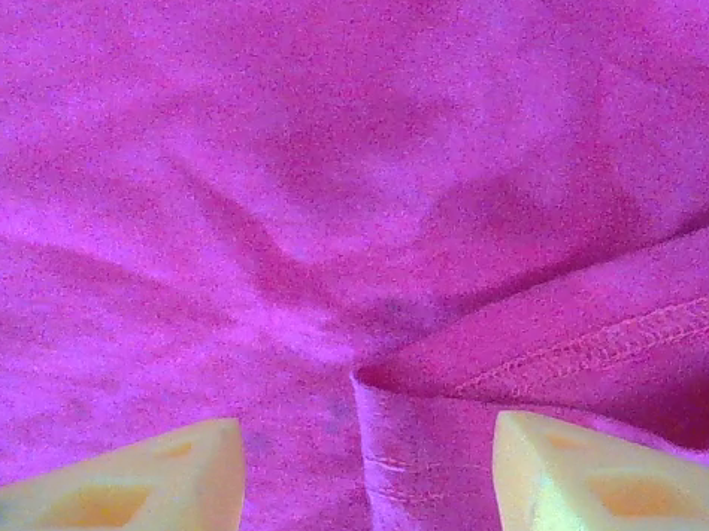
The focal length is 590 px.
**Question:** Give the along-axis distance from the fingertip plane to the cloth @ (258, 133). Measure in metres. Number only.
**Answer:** 0.062

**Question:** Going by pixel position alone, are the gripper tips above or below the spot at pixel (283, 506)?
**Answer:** above

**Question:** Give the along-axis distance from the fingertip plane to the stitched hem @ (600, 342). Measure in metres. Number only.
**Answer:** 0.040

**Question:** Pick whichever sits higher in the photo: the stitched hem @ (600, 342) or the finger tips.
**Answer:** the stitched hem @ (600, 342)

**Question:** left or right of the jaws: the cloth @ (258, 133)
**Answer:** left

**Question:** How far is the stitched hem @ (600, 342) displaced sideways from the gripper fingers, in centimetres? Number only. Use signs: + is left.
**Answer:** -5.4

